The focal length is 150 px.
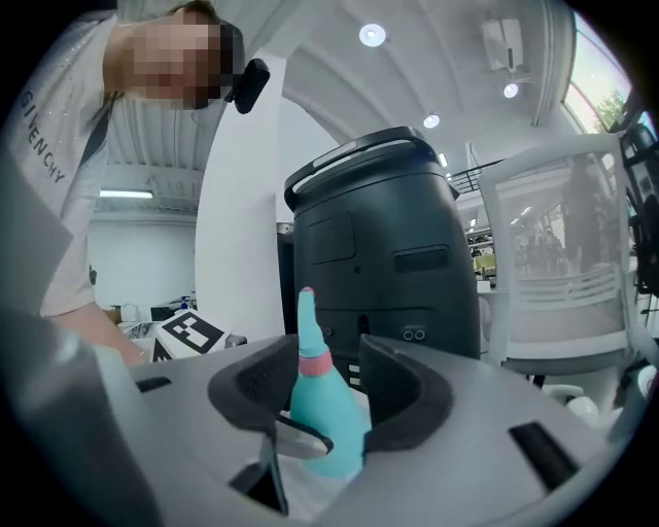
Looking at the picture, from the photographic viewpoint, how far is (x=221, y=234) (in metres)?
0.371

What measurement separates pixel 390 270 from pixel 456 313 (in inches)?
6.87

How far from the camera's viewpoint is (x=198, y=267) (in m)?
0.319

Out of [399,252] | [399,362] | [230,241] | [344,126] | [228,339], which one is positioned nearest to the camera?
[399,362]

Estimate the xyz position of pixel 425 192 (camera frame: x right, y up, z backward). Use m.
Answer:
(0.227, 0.160, -0.313)

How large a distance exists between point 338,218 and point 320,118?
4.906m

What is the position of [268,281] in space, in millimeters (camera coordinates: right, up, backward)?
(-183, -61, -451)

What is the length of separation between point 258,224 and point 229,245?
11.4cm

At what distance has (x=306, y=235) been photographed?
0.477 meters

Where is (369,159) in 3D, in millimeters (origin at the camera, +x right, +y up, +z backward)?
(111, 282, -376)

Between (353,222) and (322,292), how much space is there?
20.7 cm

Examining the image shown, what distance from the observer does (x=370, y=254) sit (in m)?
0.362

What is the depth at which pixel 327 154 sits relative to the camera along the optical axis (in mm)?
362

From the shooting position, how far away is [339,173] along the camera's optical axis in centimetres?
42.1

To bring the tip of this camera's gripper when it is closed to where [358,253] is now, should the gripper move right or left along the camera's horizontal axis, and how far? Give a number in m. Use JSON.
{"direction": "right", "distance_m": 0.081}

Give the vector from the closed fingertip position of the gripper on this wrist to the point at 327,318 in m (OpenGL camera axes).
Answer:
(0.005, -0.105, -0.308)

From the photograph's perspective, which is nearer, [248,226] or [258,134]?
[248,226]

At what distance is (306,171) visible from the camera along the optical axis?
40.4 cm

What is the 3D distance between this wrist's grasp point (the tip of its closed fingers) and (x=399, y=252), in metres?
0.286

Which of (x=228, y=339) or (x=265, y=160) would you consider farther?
(x=265, y=160)

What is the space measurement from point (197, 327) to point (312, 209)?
1.381 ft

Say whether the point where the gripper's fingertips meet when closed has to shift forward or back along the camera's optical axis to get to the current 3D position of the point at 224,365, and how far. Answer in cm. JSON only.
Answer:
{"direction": "back", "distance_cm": 5.6}

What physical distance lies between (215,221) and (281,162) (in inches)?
66.79

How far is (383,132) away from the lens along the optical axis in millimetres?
293

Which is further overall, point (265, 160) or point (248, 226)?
point (265, 160)

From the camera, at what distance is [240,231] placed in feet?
1.341

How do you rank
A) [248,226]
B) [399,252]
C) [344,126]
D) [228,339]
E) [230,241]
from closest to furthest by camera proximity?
[228,339] → [399,252] → [230,241] → [248,226] → [344,126]
